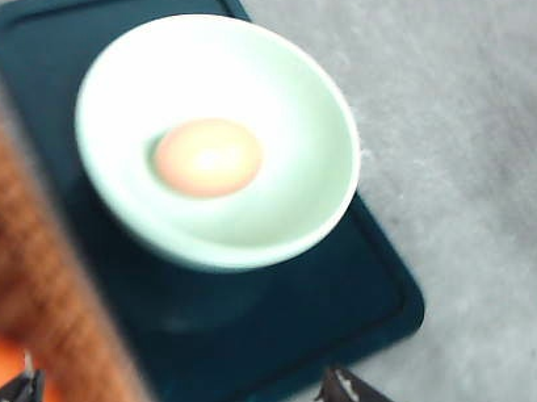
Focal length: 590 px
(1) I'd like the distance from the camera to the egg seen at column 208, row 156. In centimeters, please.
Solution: I'd say 33.9 cm.
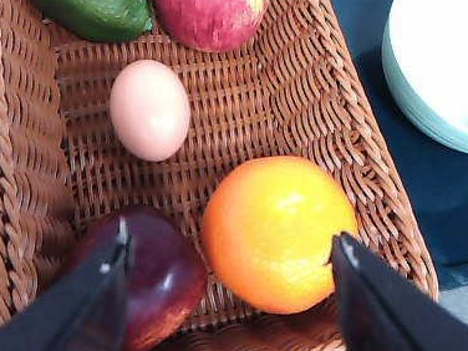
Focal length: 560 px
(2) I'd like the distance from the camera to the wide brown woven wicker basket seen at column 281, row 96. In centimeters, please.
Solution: I'd say 35.4 cm.
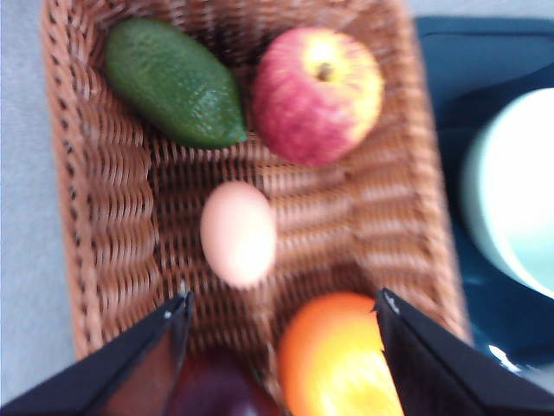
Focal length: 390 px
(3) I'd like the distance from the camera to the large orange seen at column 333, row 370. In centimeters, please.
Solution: I'd say 19.8 cm.
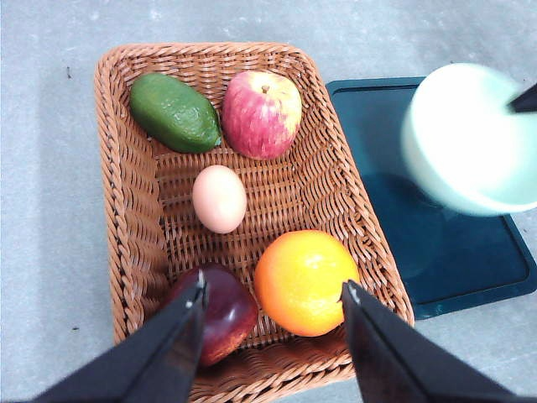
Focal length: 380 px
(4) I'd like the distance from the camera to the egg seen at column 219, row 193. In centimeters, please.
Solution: I'd say 30.1 cm.
